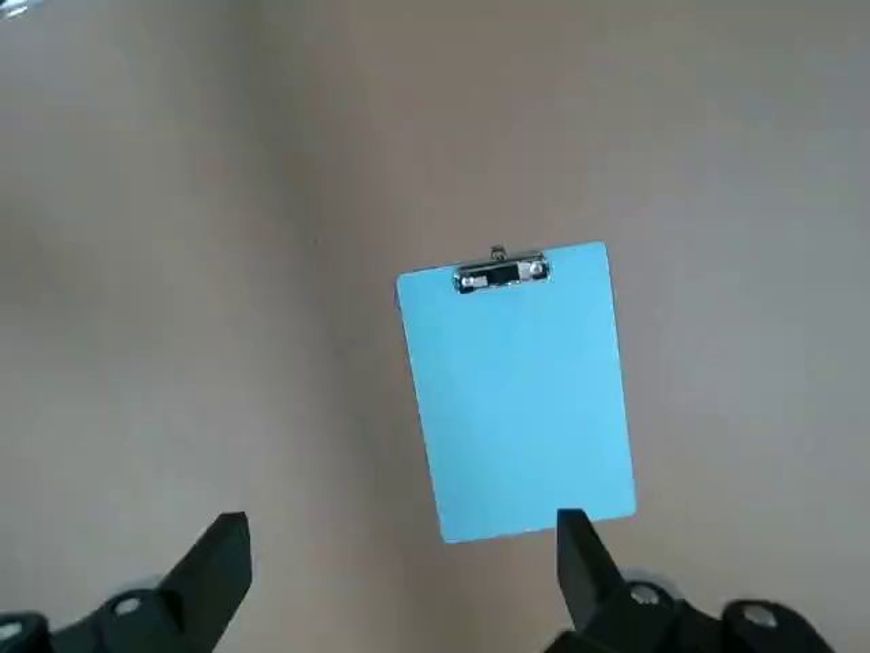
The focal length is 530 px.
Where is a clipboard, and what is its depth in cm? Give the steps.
Pixel: (511, 340)
Opposite edges: (497, 247), (543, 528)
Size in the image = √((543 − 497)² + (528 − 247)²) = 285 px
True size ≈ 31.7 cm
Depth = focal length × true size / size in the image = 530 × 31.7 / 285 = 59.0 cm
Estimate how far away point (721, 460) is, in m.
0.577
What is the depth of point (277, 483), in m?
0.583
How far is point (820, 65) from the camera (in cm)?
51.1
